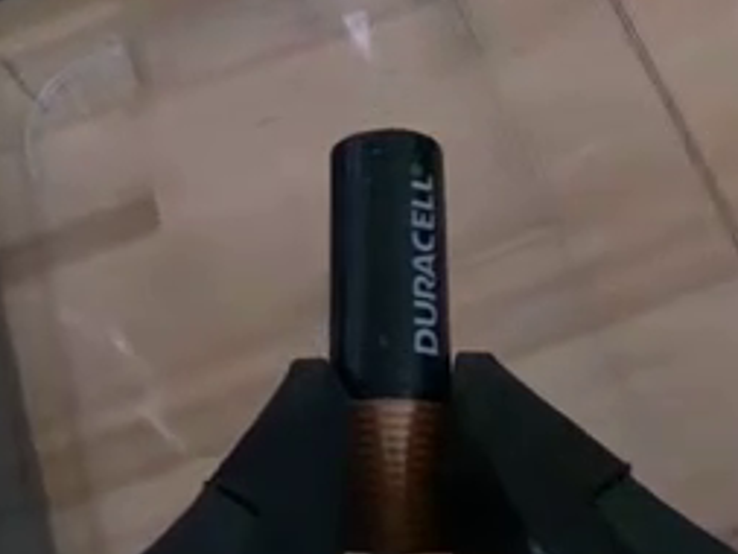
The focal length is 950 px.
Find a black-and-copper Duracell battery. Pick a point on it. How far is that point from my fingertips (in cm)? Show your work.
Where the fingertips would meet: at (359, 409), depth ≈ 11.0 cm
Black-and-copper Duracell battery: at (392, 354), depth ≈ 9.9 cm
Forward = object depth - fingertip depth = 9.9 - 11.0 = -1.1 cm
Right of the fingertips ≈ 0.2 cm
Down from the fingertips ≈ -0.8 cm
Distance = sqrt(forward^2 + right^2 + down^2) = sqrt((-1.1)^2 + 0.2^2 + (-0.8)^2) = 1.4 cm
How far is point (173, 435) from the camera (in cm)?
25.9
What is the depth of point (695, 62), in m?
0.27
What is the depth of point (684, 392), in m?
0.24
